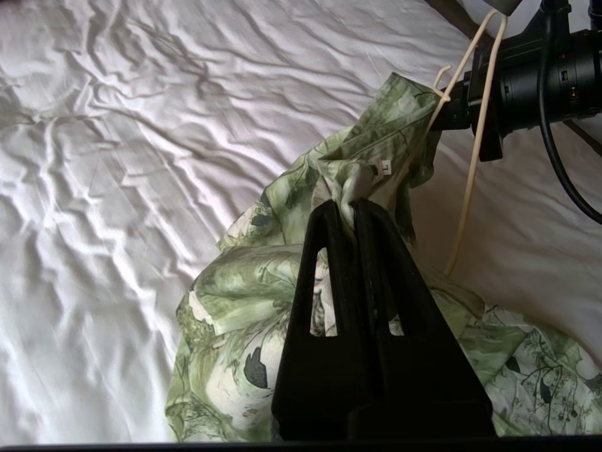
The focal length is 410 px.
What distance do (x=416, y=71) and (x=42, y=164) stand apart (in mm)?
549

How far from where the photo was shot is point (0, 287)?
16.80 inches

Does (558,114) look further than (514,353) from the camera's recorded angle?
No

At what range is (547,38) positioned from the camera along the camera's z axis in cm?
26.3

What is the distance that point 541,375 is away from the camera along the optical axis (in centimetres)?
41.5

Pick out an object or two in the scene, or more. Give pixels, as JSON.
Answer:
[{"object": "white neck label", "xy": [384, 167]}]

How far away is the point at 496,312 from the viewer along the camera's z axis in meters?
0.428

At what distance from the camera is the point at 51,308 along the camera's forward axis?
422 millimetres

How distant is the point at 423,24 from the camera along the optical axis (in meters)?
0.708

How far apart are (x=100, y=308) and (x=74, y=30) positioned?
0.468 m

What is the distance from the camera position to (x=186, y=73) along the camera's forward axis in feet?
1.997

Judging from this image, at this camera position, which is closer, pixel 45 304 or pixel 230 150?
pixel 45 304

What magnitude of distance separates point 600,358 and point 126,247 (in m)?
0.545

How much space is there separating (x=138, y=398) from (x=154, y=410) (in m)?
0.020

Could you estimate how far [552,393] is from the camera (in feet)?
1.352

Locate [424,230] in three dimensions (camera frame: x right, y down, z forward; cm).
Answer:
(15.4, 0.7, 50.4)

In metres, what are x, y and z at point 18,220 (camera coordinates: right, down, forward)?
(-0.324, -0.006, 0.468)

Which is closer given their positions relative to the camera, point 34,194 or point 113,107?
point 34,194
